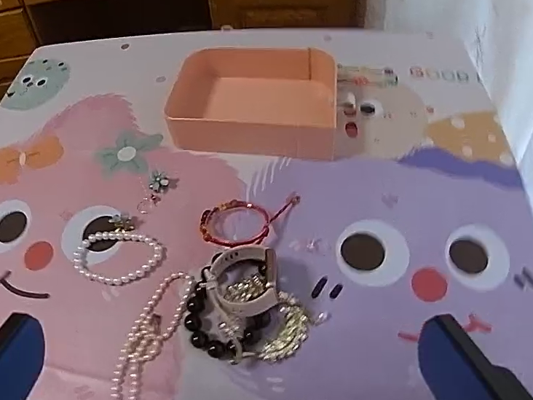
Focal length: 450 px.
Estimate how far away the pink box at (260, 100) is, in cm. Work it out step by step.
Real size ≈ 18.6 cm
Endpoints: (170, 94), (335, 105)
Size in the image = √((335 − 170)² + (105 − 94)²) = 165 px
Depth = focal length × real size / size in the image = 450 × 18.6 / 165 = 50.7 cm
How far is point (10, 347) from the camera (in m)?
0.092
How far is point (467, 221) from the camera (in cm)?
38.2
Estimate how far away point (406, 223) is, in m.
0.390
